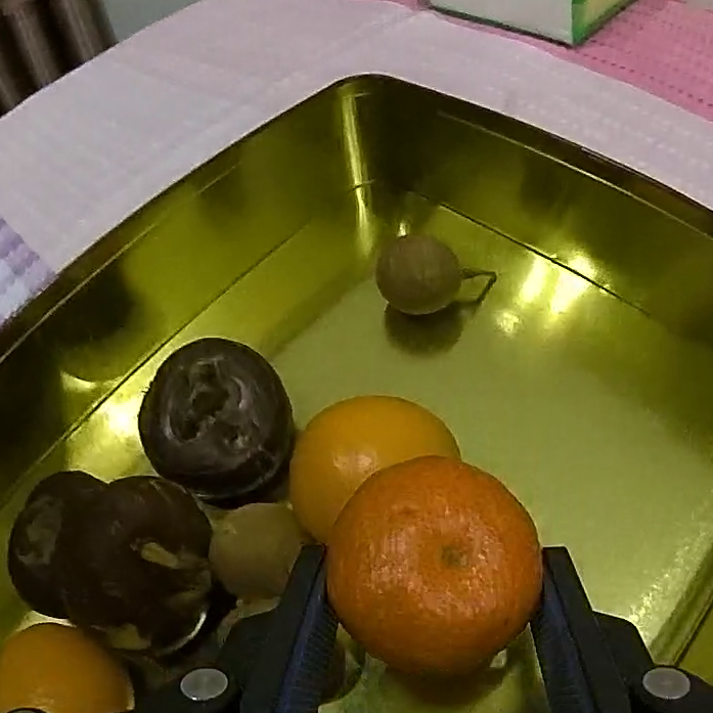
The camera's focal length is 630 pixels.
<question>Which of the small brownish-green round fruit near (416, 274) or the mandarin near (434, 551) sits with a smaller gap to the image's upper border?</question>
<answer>the small brownish-green round fruit</answer>
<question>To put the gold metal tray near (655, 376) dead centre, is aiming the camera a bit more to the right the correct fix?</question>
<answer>yes</answer>
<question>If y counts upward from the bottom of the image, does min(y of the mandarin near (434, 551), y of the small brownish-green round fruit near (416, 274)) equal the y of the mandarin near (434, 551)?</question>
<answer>yes</answer>
